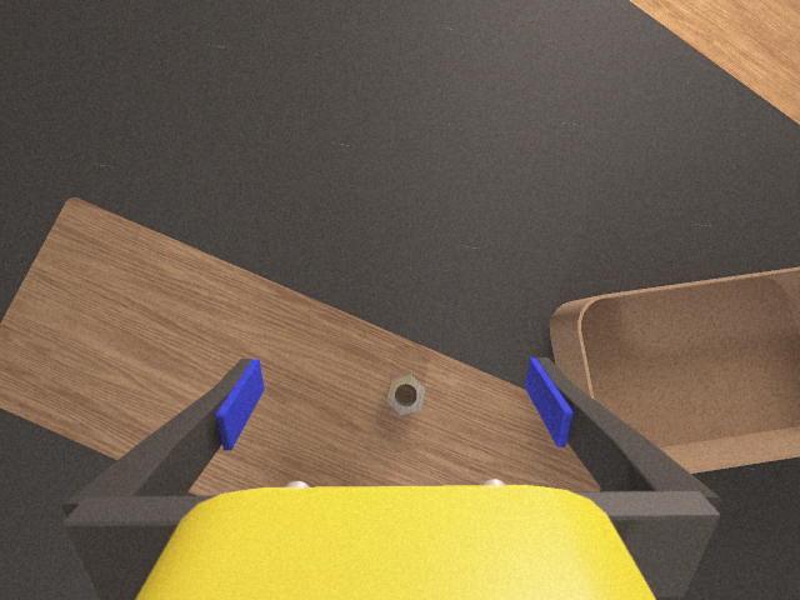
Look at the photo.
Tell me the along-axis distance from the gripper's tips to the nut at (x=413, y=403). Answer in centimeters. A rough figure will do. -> Around 17 centimeters to go.
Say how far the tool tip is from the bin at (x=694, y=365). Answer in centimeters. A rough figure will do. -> Approximately 37 centimeters.
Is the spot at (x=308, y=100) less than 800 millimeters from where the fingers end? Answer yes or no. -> Yes.
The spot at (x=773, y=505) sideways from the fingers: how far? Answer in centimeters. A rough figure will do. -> Looks like 36 centimeters to the right.
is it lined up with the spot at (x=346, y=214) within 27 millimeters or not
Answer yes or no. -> No.
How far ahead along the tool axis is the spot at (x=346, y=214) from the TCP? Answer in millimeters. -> Something like 269 millimeters.
